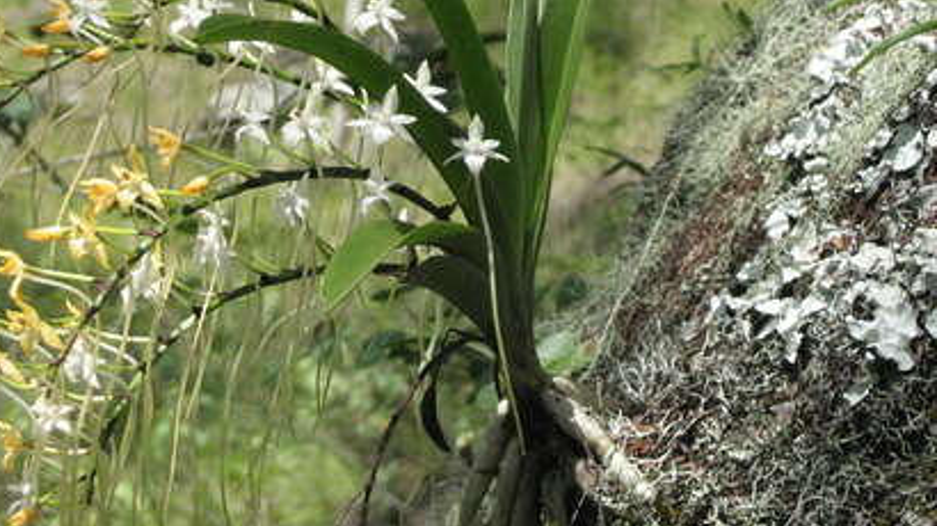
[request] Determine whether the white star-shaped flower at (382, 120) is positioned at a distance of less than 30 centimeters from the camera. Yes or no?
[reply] No
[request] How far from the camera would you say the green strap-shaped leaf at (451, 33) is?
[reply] 64.7 centimeters
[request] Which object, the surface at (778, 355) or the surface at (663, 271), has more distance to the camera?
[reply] The surface at (663, 271)
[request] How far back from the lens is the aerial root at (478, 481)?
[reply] 70.3 centimeters
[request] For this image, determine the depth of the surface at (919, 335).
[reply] 62.7 centimeters
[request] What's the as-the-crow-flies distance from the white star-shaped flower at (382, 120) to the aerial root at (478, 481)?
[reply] 17.3 centimeters
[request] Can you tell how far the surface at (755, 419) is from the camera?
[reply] 67.0 centimeters
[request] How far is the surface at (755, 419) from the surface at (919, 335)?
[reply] 7.4 centimeters
